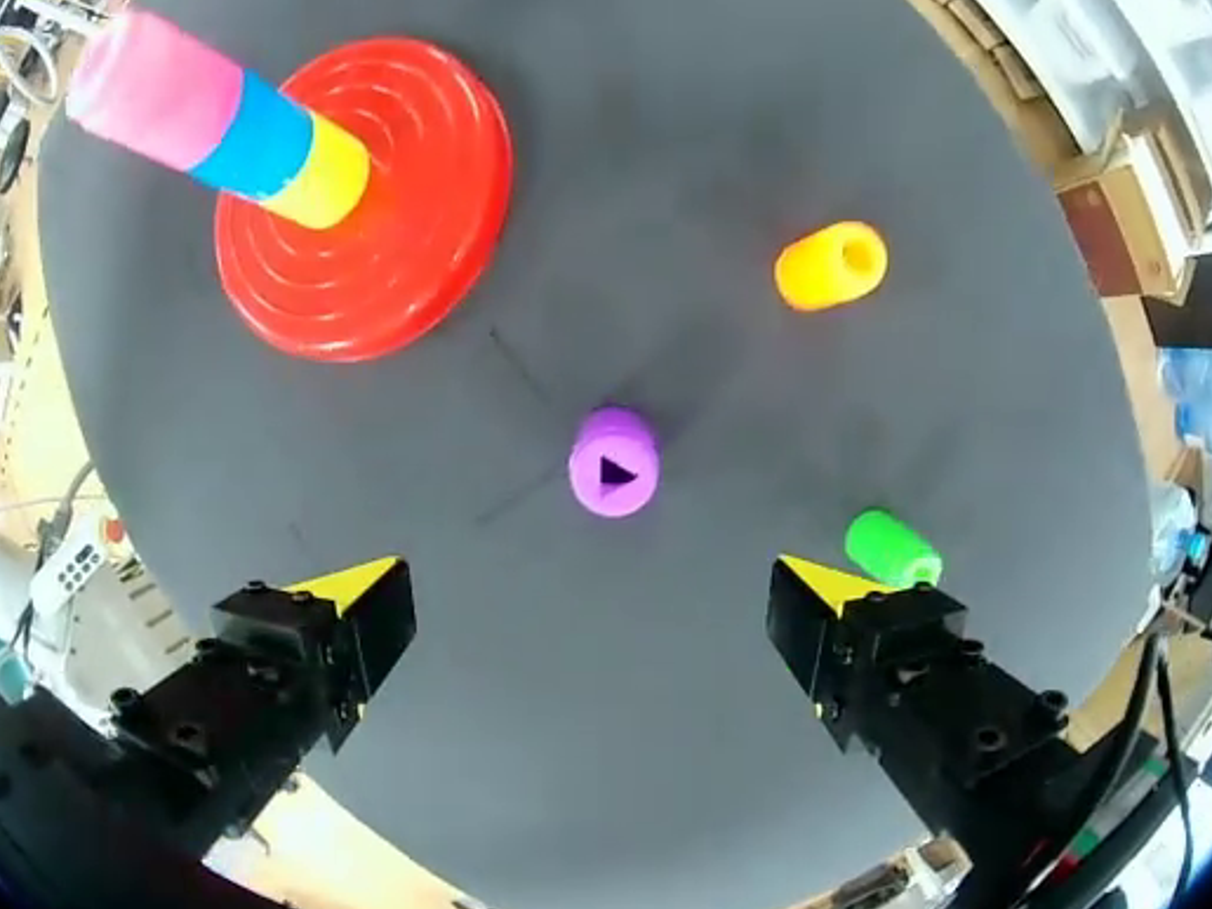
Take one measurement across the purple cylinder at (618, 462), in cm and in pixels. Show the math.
Physical span ~ 3.0 cm
Edge pixels: (570, 462), (657, 462)
Span in pixels = 657 - 570 = 87 px
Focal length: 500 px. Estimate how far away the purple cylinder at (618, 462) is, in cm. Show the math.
Distance = focal length * physical span / span in pixels = 500 * 3.0 / 87 = 17.2 cm
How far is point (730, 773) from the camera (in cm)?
23.6
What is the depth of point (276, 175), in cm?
14.0
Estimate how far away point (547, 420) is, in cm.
22.3
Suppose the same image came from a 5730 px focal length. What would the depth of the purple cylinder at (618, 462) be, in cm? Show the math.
Distance = focal length * physical span / span in pixels = 5730 * 3.0 / 87 = 197.6 cm
